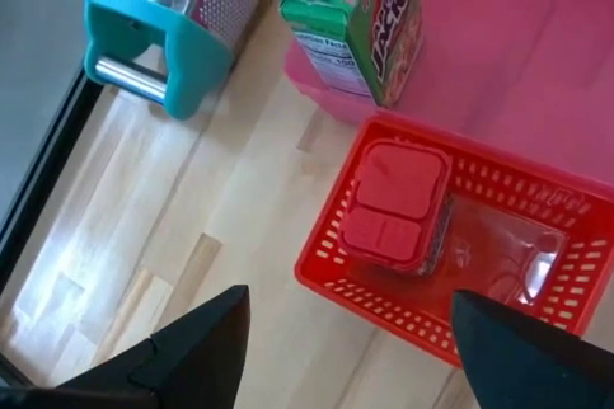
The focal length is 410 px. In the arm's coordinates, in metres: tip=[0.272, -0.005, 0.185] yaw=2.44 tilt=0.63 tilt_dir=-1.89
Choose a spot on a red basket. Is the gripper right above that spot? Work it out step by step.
Red basket: pixel (534, 194)
Going straight down, the gripper lands at: (393, 318)
Offset right in the picture ≈ 0.082 m
Offset up in the picture ≈ 0.068 m
Picture right, in the arm's axes = (cos(yaw), sin(yaw)) = (cos(2.44), sin(2.44)) = (-0.764, 0.645)
Picture up, in the arm's axes = (-sin(yaw), cos(yaw)) = (-0.645, -0.764)
Move = offset right · picture right + offset up · picture up = 0.082 · (-0.764, 0.645) + 0.068 · (-0.645, -0.764) = (-0.107, 0.001) m
New position = tip + move = (0.272, -0.005) + (-0.107, 0.001) = (0.165, -0.004) m
Distance to move = √((-0.107)² + 0.001²) = 0.107 m
Lined up (within 0.02 m)? 0.107 ≥ 0.02, so no
